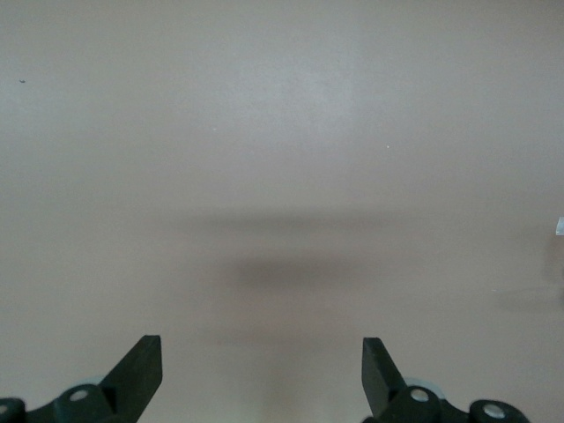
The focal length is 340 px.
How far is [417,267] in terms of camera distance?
57.6 centimetres

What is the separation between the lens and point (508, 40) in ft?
1.631

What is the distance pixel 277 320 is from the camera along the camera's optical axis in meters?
0.603

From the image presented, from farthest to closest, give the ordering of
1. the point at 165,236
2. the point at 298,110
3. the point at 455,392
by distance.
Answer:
the point at 455,392, the point at 165,236, the point at 298,110

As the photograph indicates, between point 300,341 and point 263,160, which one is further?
point 300,341

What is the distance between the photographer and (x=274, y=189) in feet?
1.824

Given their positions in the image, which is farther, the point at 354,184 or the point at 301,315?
the point at 301,315

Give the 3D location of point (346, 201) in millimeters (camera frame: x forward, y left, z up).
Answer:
(556, -101, 23)

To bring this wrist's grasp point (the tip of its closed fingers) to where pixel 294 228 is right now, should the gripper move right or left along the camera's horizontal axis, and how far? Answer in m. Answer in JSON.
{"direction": "right", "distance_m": 0.027}

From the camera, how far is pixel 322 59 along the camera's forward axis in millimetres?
511

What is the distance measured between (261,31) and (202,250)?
35.9 cm

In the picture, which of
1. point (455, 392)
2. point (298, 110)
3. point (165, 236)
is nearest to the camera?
point (298, 110)

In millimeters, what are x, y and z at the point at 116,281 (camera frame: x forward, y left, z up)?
(598, 296, -117)

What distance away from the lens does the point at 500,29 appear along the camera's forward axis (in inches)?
19.47

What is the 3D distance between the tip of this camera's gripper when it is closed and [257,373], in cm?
51.7

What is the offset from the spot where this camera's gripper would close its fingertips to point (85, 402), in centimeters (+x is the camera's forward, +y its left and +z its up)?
(-6.4, 4.9, 0.7)

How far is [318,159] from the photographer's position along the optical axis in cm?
54.3

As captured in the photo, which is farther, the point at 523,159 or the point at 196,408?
the point at 196,408

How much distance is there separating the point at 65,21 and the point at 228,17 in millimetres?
247

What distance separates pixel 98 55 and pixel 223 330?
1.619 feet

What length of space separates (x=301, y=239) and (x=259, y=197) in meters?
0.099

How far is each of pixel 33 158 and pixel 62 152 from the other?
0.050 meters

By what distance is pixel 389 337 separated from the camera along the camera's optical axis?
1.984 ft

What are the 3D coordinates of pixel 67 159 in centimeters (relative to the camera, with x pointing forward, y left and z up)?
(55.5, 35.6, 9.2)

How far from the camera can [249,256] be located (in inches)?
22.89

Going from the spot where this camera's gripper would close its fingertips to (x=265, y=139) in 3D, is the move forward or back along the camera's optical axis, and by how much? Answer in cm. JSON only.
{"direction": "forward", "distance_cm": 37.5}

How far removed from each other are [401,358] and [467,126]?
41.2cm
